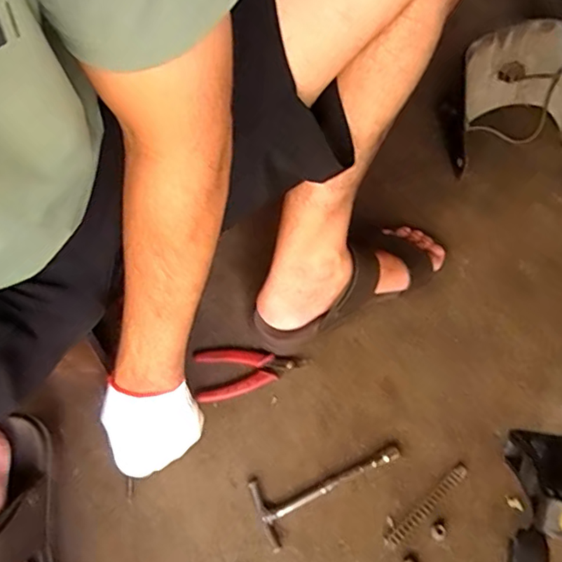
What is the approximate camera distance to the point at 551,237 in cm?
73.2

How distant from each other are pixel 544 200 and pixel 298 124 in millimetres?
507

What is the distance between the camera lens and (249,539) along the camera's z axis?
0.528 metres

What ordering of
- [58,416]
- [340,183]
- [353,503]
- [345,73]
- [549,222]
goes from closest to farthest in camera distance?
[345,73] < [340,183] < [353,503] < [58,416] < [549,222]

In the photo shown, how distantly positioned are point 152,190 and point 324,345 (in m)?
0.364

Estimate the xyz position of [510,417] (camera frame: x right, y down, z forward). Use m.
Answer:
(0.250, 0.149, 0.585)

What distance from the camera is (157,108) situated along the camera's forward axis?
0.299 meters

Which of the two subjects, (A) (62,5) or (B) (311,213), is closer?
(A) (62,5)

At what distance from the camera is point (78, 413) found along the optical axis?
1.988ft

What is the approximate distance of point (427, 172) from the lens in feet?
2.687

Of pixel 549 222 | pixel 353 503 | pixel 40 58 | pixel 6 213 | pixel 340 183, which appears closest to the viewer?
pixel 40 58

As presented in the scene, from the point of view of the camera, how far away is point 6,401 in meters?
0.378

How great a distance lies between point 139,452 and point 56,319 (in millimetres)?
171

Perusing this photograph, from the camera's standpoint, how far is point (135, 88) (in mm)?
292

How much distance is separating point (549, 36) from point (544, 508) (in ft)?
2.220

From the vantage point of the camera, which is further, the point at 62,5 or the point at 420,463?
the point at 420,463

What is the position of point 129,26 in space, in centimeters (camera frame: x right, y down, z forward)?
(-7.4, -12.5, 26.4)

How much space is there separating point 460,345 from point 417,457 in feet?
0.493

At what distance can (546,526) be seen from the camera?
0.298 m

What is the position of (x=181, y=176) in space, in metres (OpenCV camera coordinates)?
(-0.061, -0.064, 0.329)

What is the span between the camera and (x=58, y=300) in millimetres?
418

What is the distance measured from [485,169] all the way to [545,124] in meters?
0.133

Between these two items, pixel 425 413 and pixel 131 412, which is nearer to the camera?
pixel 131 412
